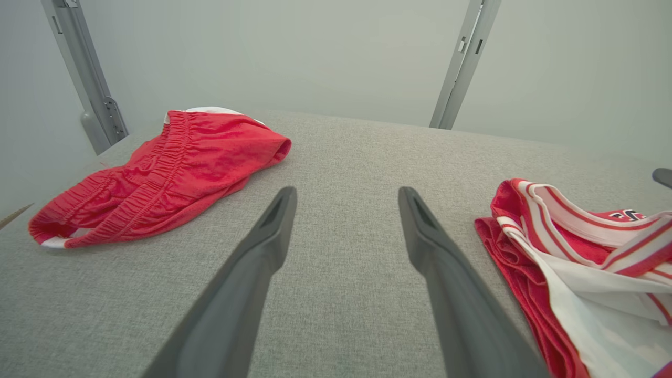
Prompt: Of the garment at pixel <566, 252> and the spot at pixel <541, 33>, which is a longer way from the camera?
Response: the spot at pixel <541, 33>

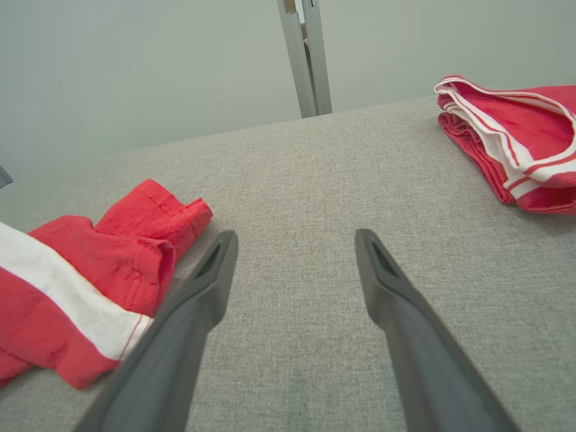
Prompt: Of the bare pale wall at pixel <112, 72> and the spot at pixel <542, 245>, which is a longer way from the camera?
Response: the bare pale wall at pixel <112, 72>

